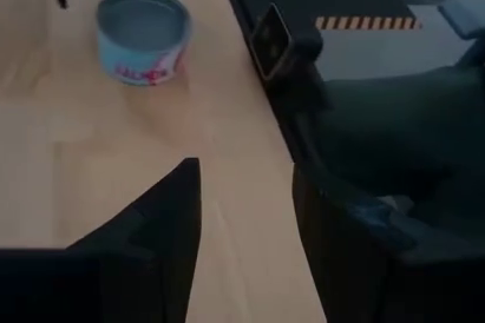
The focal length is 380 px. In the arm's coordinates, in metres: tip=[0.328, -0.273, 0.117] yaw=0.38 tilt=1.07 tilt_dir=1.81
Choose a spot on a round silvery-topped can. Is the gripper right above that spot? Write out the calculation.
Round silvery-topped can: pixel (143, 17)
Spot straight below the gripper: (182, 296)
Offset right in the picture ≈ -0.046 m
Offset up in the picture ≈ 0.173 m
Picture right, in the arm's axes = (cos(yaw), sin(yaw)) = (cos(0.38), sin(0.38)) = (0.929, 0.371)
Picture up, in the arm's axes = (-sin(yaw), cos(yaw)) = (-0.371, 0.929)
Move = offset right × picture right + offset up × picture up = -0.046 × (0.929, 0.371) + 0.173 × (-0.371, 0.929) = (-0.107, 0.144) m
New position = tip + move = (0.328, -0.273) + (-0.107, 0.144) = (0.221, -0.129) m
Length of the move = √((-0.107)² + 0.144²) = 0.179 m
Lined up (within 0.02 m)? 0.179 ≥ 0.02, so no
